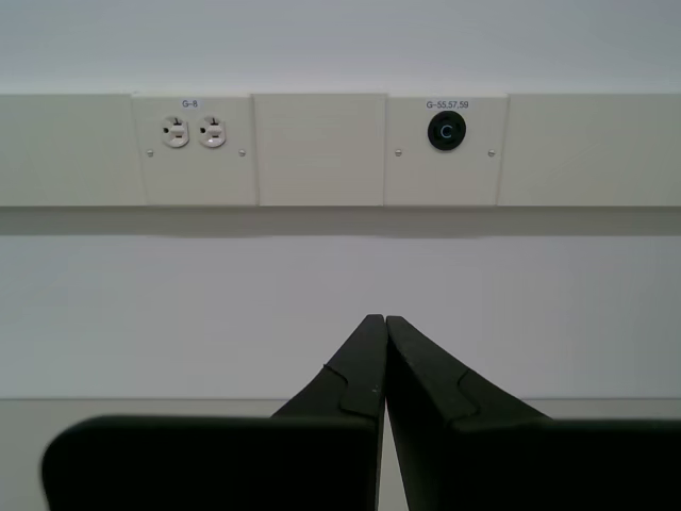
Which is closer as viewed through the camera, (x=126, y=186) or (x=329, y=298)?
(x=126, y=186)

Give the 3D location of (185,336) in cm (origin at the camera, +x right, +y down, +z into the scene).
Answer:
(-22.3, 10.8, 55.5)

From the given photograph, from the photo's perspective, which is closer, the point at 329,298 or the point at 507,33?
the point at 507,33

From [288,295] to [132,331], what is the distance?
0.734 feet

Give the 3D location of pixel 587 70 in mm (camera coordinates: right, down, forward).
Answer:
(247, -194, 420)

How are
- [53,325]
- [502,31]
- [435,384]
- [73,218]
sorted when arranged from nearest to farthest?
[435,384]
[502,31]
[73,218]
[53,325]

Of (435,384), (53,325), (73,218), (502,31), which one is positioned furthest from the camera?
(53,325)

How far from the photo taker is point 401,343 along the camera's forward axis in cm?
8.6

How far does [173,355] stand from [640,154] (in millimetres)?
619

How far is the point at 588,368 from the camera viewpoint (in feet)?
1.894

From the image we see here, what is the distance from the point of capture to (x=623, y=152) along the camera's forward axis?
1.411ft

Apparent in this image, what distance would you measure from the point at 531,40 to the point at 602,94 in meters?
0.090

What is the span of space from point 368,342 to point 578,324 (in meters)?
0.554

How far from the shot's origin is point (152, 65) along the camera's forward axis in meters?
0.422

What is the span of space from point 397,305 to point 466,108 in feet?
0.831

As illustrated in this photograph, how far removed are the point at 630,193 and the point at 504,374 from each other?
0.947ft

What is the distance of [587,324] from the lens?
1.787 ft

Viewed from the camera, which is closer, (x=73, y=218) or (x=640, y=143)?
(x=640, y=143)

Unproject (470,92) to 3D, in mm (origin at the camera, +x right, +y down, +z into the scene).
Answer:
(124, -169, 417)

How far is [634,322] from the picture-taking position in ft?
1.781

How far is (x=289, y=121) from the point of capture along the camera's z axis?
41.9 cm

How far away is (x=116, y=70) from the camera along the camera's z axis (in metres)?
0.423

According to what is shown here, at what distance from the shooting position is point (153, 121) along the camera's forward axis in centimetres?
41.9
